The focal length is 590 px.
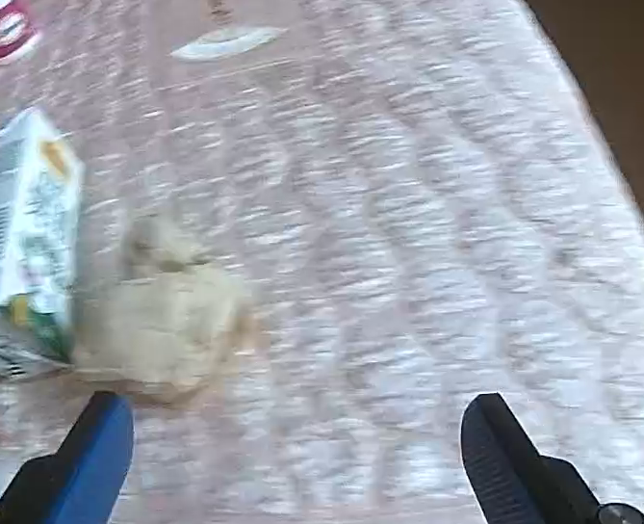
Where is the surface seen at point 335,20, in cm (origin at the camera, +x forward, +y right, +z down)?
(33.7, 0.9, -14.5)

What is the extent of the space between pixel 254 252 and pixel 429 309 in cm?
7.6

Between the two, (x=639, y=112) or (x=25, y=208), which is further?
(x=639, y=112)

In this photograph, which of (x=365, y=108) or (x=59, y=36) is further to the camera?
(x=59, y=36)

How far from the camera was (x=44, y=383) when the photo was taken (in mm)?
220

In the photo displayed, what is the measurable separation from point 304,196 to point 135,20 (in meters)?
0.241

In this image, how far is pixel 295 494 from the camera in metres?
0.179

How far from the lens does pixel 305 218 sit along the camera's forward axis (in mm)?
247

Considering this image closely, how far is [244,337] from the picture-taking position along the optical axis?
21.8 centimetres

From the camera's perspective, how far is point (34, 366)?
21.6 cm

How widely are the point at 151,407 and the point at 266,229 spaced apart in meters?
0.088

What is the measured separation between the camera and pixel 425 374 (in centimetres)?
19.6

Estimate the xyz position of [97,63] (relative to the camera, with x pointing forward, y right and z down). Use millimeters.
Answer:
(366, -152, -135)

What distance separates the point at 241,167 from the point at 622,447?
201mm

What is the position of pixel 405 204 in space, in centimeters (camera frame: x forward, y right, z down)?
(24.1, 3.5, -2.3)

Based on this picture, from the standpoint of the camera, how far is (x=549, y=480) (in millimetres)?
84

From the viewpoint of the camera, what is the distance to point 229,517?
17.7 cm

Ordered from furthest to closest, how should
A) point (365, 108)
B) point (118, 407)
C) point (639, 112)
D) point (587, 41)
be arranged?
point (587, 41) > point (639, 112) > point (365, 108) > point (118, 407)

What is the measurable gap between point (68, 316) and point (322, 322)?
0.104 m

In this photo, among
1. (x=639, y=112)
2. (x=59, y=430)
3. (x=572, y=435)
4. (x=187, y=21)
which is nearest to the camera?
(x=572, y=435)

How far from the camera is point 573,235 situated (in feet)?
0.712

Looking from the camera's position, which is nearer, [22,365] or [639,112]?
[22,365]
